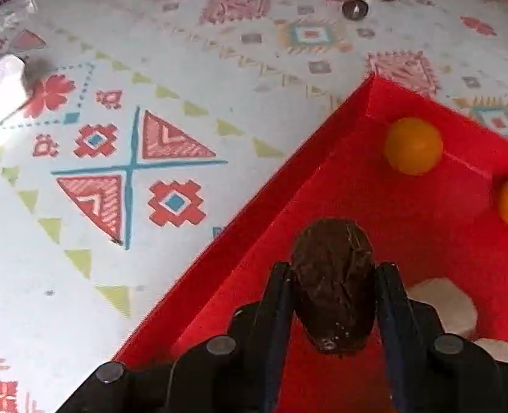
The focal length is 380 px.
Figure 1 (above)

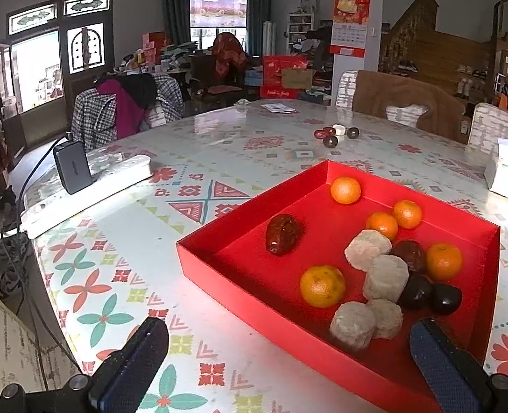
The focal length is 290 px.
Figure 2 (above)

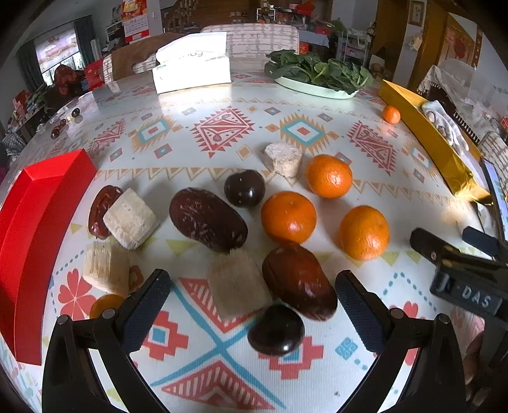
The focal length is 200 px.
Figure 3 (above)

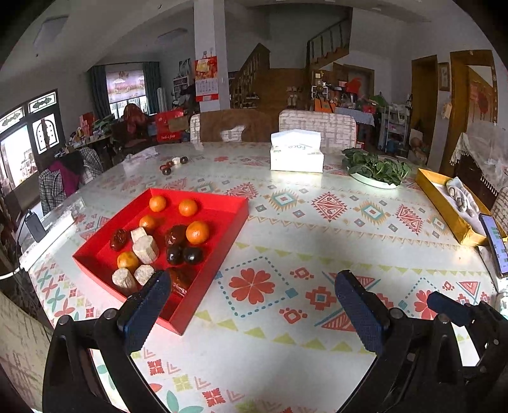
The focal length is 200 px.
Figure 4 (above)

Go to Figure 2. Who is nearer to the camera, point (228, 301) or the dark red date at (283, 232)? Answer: point (228, 301)
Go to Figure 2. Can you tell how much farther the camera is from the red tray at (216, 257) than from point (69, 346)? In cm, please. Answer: 7.7
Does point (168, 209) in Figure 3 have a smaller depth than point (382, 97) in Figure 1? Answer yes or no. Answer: yes
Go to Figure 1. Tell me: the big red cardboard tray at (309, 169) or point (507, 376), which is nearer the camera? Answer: point (507, 376)
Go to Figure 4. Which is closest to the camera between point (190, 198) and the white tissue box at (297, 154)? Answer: point (190, 198)
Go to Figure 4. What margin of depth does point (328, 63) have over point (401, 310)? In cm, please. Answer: 321.8
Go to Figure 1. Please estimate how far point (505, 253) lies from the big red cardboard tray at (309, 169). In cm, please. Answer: 12.3
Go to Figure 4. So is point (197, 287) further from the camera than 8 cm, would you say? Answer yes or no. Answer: yes
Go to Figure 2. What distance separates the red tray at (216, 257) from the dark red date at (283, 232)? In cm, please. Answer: 6.4
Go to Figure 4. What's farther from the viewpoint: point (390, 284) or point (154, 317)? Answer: point (390, 284)
